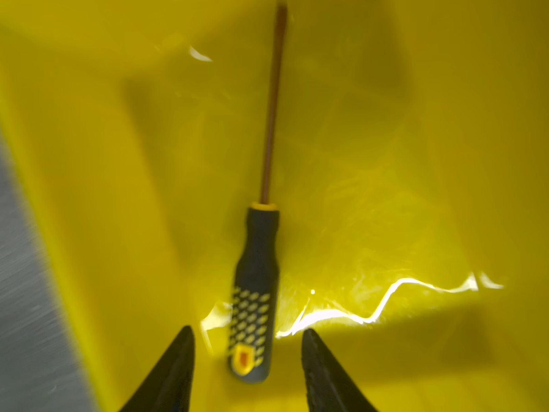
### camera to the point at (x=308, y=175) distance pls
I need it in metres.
It's roughly 0.13 metres from the lens.

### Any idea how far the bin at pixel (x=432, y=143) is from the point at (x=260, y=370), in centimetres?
15 centimetres or so.

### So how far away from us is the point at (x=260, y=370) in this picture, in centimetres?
I'd estimate 14 centimetres.

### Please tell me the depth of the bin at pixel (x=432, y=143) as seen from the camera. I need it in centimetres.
12 centimetres or so.

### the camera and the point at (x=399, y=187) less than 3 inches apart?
No.

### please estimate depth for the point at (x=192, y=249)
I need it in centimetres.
Close to 15 centimetres.

